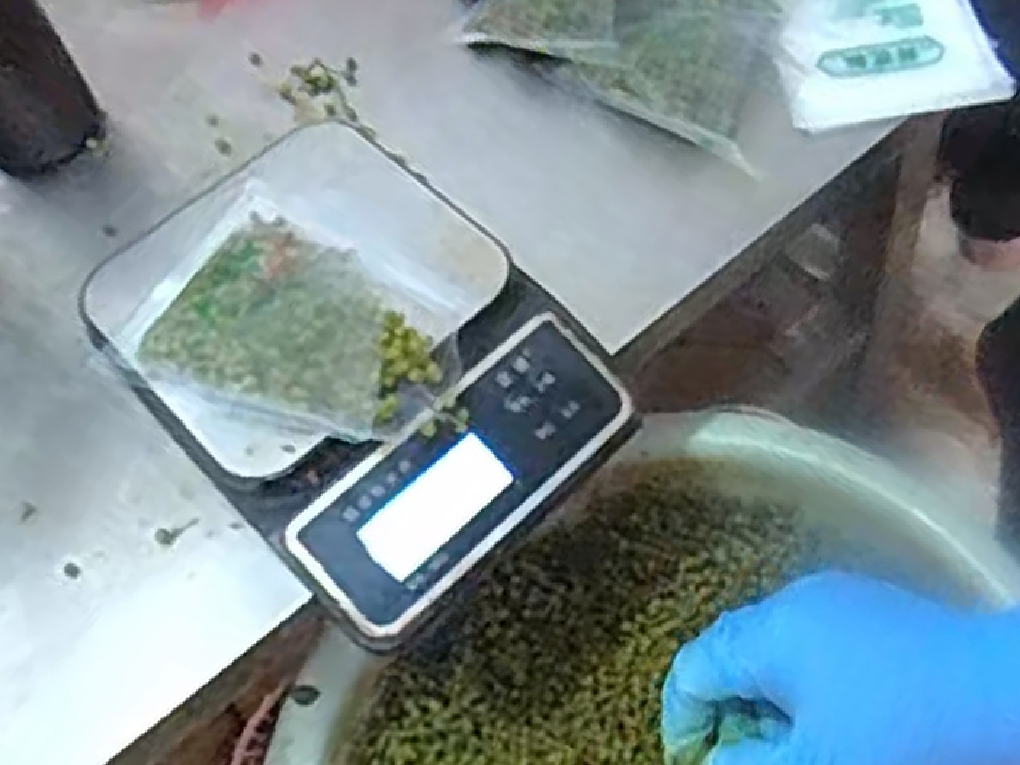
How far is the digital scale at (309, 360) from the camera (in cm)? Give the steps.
Edge pixels: (203, 191), (516, 536)
Physical size ~ 20.0 cm
Apparent size = sqrt((516 - 203)**2 + (536 - 191)**2) = 466 px
Focal length ~ 1160 px
Depth = focal length * physical size / apparent size = 1160 * 20.0 / 466 = 49.8 cm
